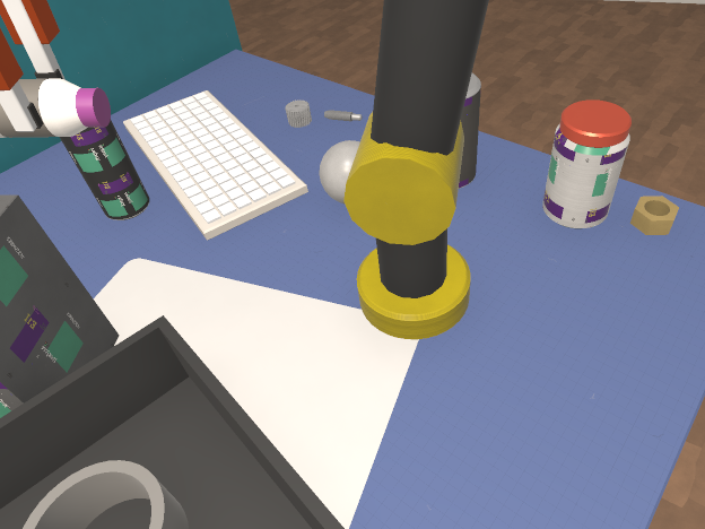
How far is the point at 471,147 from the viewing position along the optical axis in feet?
1.941

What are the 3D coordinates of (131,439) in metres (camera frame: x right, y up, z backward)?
(-0.178, -0.141, -0.453)

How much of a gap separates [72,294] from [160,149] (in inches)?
12.17

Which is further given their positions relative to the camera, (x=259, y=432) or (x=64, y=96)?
(x=64, y=96)

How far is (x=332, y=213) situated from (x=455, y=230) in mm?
143

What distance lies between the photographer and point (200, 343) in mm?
517

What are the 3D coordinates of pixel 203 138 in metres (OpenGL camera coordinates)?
(-0.195, 0.167, -0.732)

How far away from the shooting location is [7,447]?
1.319 ft

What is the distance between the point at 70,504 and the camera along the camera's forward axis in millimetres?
387

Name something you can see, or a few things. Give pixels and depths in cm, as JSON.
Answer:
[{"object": "plug", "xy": [341, 115], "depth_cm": 74.9}, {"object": "bottle", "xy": [51, 105], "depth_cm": 42.7}, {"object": "jar", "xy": [585, 163], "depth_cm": 49.7}]

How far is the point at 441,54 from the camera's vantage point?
1.030ft

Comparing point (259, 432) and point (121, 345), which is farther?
point (121, 345)

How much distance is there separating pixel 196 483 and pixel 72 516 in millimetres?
82

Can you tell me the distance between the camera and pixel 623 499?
37.3cm

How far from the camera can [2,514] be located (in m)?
0.423

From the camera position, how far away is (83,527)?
40.5 cm

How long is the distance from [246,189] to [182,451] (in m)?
0.313
